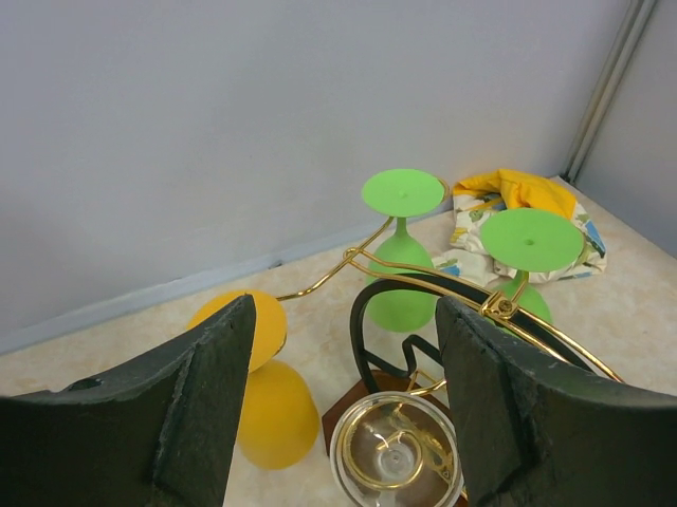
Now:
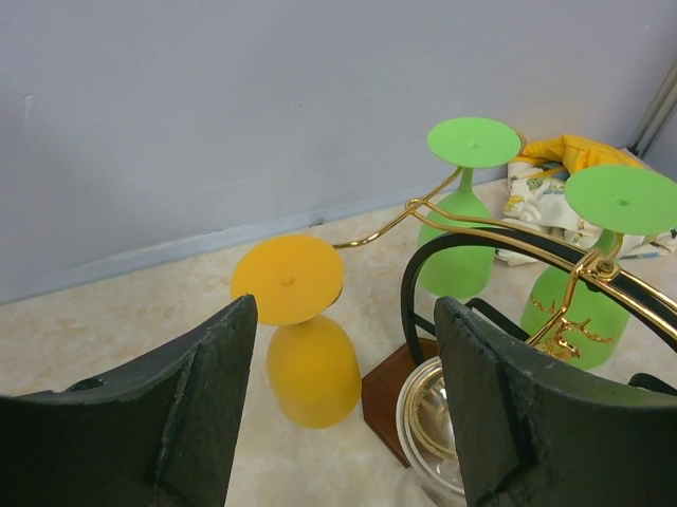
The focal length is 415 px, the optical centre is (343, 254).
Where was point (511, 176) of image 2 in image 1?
[456, 209]
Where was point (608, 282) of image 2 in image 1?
[508, 320]
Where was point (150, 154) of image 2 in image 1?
[107, 212]
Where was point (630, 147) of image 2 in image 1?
[563, 174]
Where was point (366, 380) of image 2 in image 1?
[327, 416]
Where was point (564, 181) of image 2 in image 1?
[500, 212]
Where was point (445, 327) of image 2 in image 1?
on the gripper
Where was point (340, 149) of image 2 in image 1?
[292, 194]
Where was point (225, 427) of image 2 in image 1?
on the gripper
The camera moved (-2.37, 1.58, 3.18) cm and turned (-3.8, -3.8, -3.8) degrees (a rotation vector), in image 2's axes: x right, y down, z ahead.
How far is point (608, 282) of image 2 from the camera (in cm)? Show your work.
Same point in image 1: (508, 320)
Lens distortion: small
With the camera's turn undone = (508, 320) rotated by (3.8, 3.8, 3.8) degrees = (535, 305)
Disparity in x = 535 - 608 = -73 px
Pixels from centre = 535 - 343 = 192 px
Depth = (focal length * move right - pixels from centre * move ahead) / disparity = (415 * (-2.37) - 192 * 3.18) / (-73) = (-983.55 - 610.56) / (-73) = -1594.11 / (-73) = 21.8 cm
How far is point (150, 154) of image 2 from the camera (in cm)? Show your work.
Same point in image 1: (107, 212)
Lens distortion: small
With the camera's turn undone = (107, 212) rotated by (3.8, 3.8, 3.8) degrees = (144, 172)
Disparity in y = 172 - 154 = 18 px
Pixels from centre = 172 - 254 = -82 px
Depth = (focal length * move down - pixels from centre * move ahead) / disparity = (415 * 1.58 - (-82) * 3.18) / 18 = (655.7 - (-260.76)) / 18 = 916.46 / 18 = 50.9 cm
